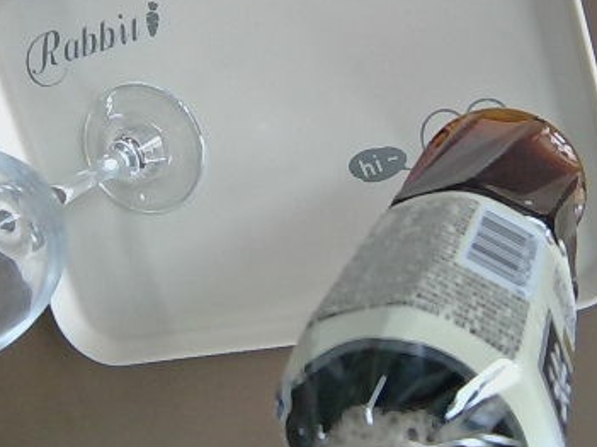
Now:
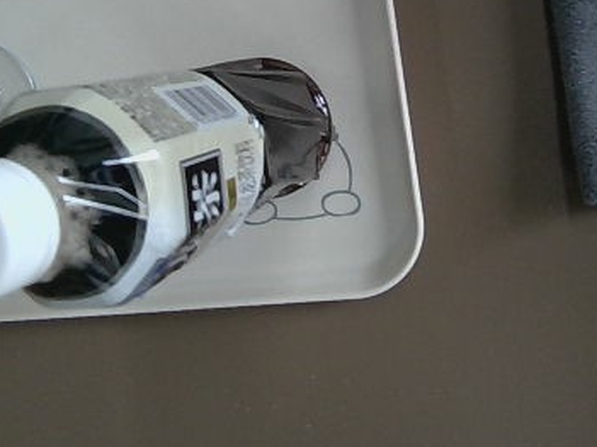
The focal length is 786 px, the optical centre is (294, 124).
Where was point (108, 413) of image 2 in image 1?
hidden
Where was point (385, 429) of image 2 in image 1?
out of view
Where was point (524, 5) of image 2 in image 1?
out of view
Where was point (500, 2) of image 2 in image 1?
out of view
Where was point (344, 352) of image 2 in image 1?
hidden
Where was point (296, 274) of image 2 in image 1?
hidden
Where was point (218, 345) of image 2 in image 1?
hidden
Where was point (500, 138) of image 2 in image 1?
out of view
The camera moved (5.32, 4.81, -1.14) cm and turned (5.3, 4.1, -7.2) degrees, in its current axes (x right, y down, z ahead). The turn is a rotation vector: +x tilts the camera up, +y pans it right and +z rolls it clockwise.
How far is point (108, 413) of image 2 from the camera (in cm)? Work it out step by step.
In image 1: hidden, so can't triangulate
Estimated depth ≈ 41.2 cm
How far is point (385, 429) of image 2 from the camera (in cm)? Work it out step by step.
In image 1: out of view, so can't triangulate
Estimated depth ≈ 37.1 cm
